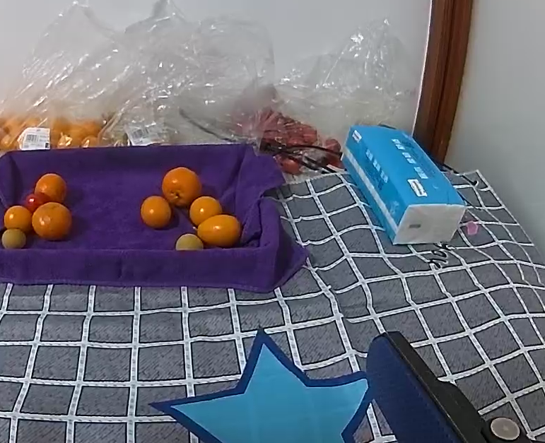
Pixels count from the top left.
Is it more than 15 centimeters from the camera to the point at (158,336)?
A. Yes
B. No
A
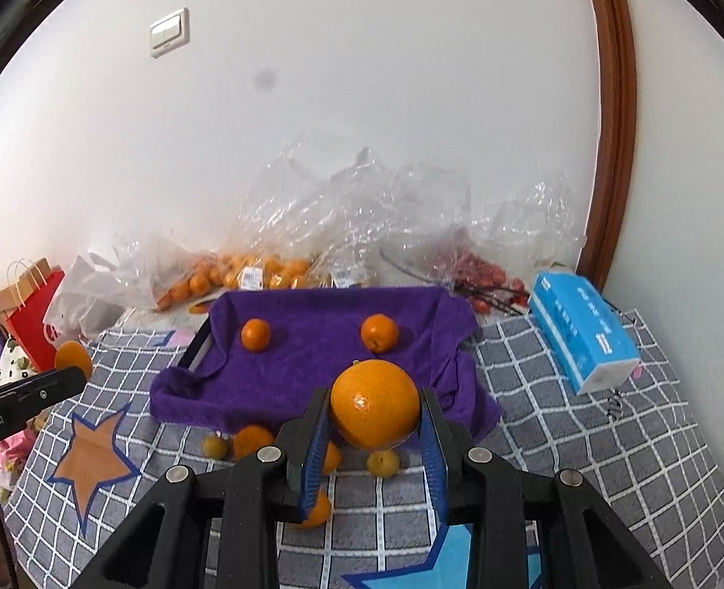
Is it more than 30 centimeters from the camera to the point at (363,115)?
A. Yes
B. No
A
